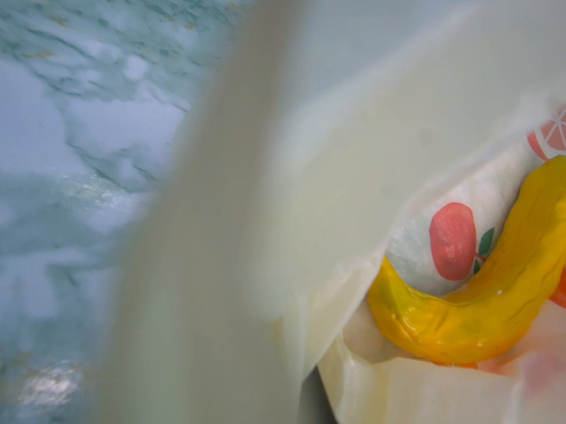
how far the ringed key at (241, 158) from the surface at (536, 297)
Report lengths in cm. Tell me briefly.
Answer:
I can't spot any ringed key.
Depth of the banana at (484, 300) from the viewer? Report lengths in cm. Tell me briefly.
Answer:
It's roughly 13.0 cm from the lens.
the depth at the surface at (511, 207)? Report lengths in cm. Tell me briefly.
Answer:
The surface at (511, 207) sits about 17.1 cm away.
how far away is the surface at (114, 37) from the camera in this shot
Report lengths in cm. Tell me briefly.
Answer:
The depth is 9.2 cm.
